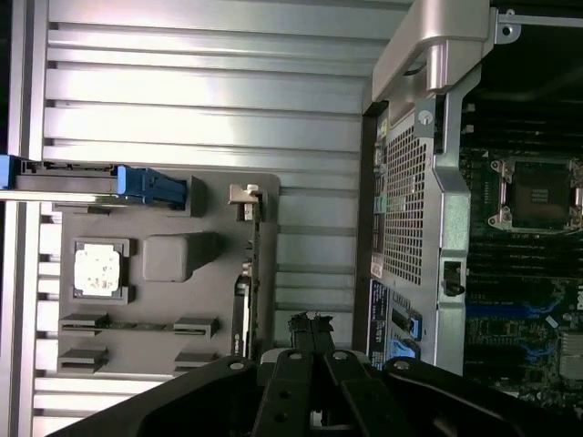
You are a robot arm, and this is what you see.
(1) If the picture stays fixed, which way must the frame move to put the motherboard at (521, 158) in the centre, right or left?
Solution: Right.
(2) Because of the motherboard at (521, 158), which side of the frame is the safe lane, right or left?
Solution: Left.
